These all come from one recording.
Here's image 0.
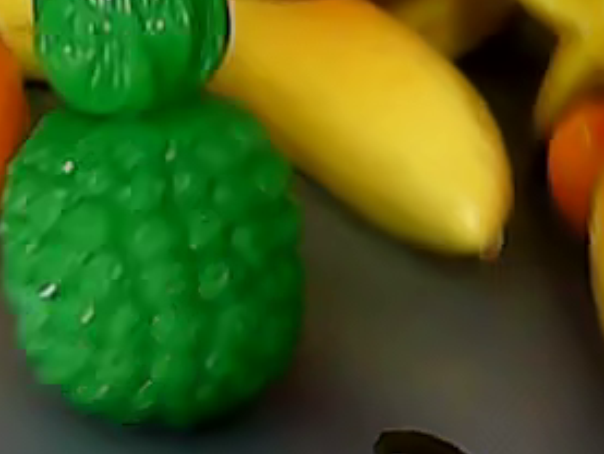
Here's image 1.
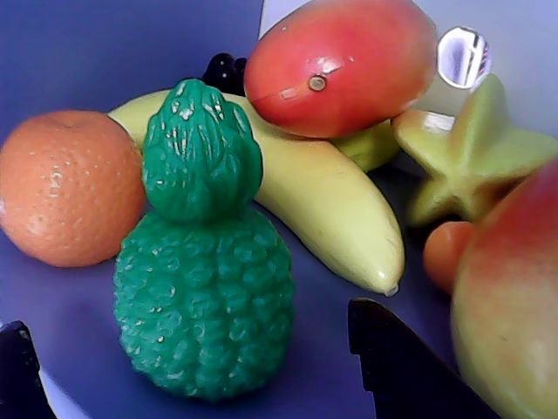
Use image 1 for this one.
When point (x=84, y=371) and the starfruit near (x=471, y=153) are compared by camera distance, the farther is the starfruit near (x=471, y=153).
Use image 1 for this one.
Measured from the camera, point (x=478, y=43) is 11.3 inches away.
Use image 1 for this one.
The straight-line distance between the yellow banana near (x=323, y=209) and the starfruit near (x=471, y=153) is 2.2 inches.
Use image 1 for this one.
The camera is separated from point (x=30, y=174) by 6.5 inches.
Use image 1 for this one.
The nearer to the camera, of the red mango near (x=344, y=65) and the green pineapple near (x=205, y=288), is the green pineapple.
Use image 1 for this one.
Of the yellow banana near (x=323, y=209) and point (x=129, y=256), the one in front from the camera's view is point (x=129, y=256).
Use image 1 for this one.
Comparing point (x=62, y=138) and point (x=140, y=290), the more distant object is point (x=62, y=138).
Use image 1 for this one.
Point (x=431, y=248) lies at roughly 7.4 inches from the camera.
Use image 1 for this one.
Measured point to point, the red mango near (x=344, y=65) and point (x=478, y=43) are 4.5 inches apart.
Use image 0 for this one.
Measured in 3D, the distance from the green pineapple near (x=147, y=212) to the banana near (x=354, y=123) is 3.6 inches.
